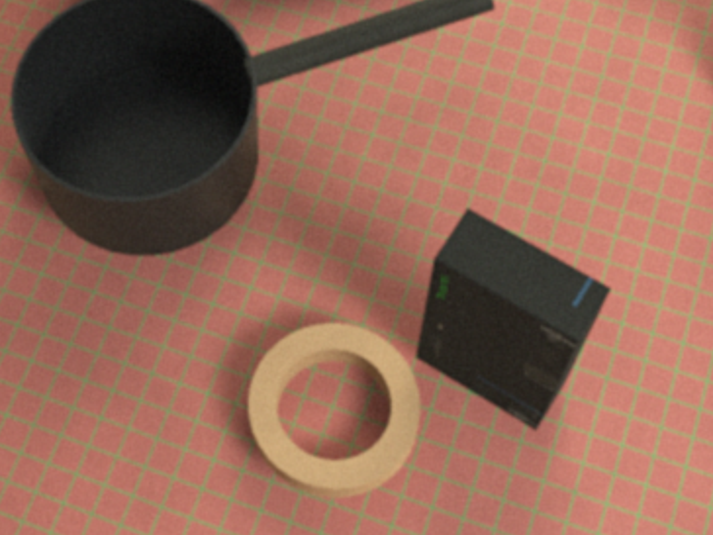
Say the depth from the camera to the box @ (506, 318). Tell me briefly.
Looks like 827 millimetres.
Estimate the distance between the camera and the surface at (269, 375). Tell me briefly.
Maybe 938 millimetres.
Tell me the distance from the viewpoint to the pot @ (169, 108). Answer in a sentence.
It's 1039 millimetres away.
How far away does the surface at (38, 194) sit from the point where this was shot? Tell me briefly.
Approximately 1013 millimetres.
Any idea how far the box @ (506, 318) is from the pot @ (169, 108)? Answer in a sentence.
I'd say 343 millimetres.
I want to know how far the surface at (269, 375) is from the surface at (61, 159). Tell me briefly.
Just about 235 millimetres.
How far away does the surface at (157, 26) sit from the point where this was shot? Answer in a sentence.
It's 1014 millimetres away.
